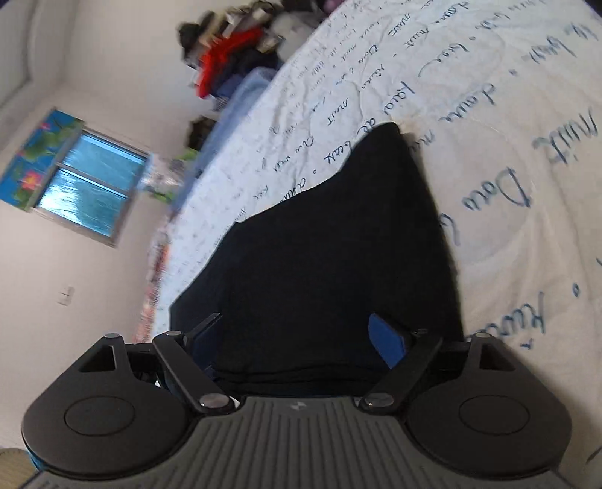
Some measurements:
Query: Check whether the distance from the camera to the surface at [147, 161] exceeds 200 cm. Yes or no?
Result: Yes
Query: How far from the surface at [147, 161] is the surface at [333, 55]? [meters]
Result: About 2.938 m
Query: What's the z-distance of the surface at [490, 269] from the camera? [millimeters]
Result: About 108 mm
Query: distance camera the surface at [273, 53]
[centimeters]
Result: About 164.6 cm
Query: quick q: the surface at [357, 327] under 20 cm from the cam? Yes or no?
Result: Yes
